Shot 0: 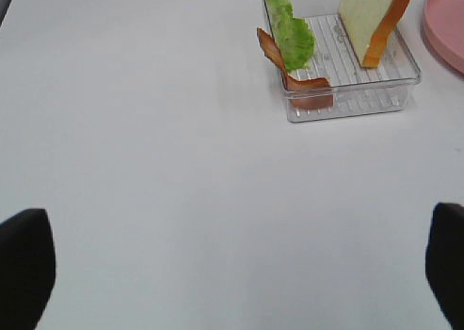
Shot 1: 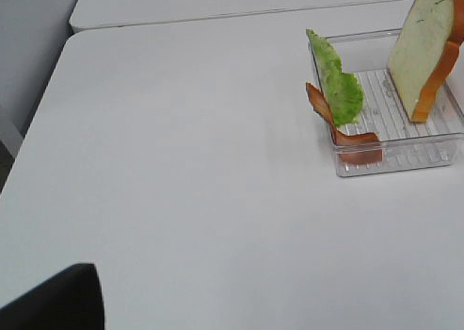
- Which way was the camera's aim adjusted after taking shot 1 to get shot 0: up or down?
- Down.
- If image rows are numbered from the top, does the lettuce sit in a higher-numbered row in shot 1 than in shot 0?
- Yes.
